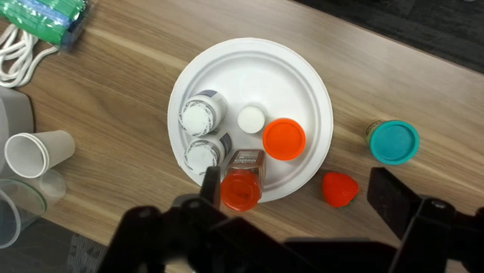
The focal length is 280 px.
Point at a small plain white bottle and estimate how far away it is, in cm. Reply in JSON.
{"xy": [251, 120], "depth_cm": 32.4}
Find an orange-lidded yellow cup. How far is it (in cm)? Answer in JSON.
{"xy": [283, 139], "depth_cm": 32.8}
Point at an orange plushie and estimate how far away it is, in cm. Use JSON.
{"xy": [340, 189], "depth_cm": 34.7}
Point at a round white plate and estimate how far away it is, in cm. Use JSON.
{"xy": [261, 76], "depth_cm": 36.3}
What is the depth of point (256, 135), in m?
0.385
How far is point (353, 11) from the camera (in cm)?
128.6
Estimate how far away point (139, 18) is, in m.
0.371
